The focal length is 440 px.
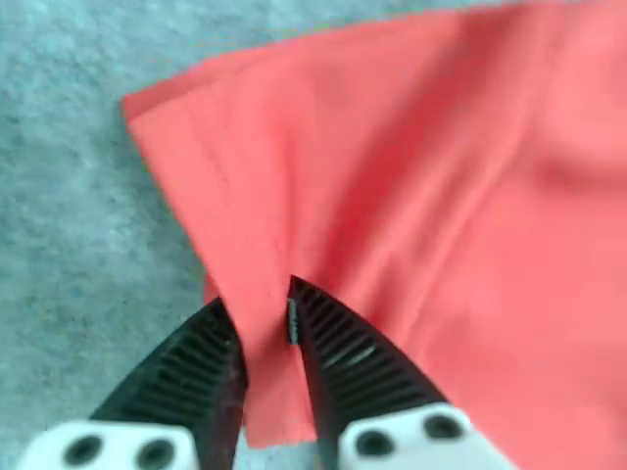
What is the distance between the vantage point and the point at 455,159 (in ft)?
0.42

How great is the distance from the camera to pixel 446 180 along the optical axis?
132mm

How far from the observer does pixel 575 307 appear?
0.16m

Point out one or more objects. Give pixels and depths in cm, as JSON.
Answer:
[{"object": "red shirt", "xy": [412, 195], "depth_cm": 13.3}]

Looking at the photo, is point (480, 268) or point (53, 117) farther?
point (480, 268)

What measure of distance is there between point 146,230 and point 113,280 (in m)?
0.02

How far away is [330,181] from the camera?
135mm

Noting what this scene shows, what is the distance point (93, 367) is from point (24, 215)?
0.06 metres

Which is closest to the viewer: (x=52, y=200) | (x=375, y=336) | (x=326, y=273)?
(x=375, y=336)

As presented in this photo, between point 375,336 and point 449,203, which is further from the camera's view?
point 449,203

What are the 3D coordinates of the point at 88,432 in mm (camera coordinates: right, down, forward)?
(-36, 33, 74)

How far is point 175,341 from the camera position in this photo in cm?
10.0

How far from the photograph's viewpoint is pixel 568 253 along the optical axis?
0.15m

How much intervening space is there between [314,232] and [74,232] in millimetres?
71

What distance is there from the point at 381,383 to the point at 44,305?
11.0 cm

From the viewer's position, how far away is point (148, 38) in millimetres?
108

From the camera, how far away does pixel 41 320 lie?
14.3 cm

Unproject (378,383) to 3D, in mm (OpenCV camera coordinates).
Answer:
(14, 31, 90)
